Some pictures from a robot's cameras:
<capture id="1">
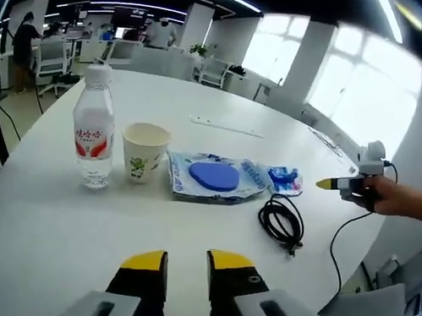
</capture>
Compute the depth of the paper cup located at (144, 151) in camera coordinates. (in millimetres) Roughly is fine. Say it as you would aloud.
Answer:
Two hundred forty millimetres
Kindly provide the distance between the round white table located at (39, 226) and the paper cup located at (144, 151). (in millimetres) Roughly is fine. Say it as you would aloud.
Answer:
One hundred eighty-five millimetres
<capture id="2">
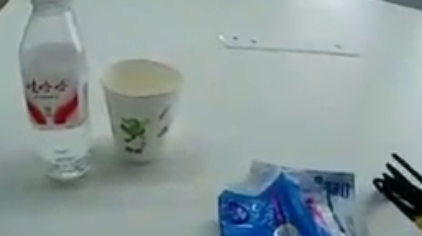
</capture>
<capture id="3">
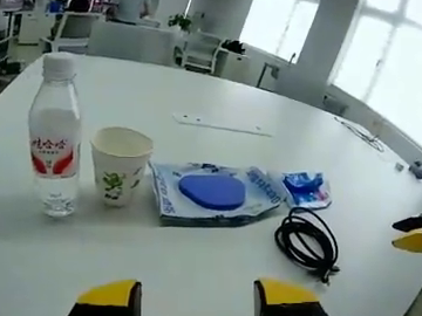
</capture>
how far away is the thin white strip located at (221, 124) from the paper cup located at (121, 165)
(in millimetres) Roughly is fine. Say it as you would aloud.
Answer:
Four hundred fifteen millimetres
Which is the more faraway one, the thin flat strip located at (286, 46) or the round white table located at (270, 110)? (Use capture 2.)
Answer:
The thin flat strip
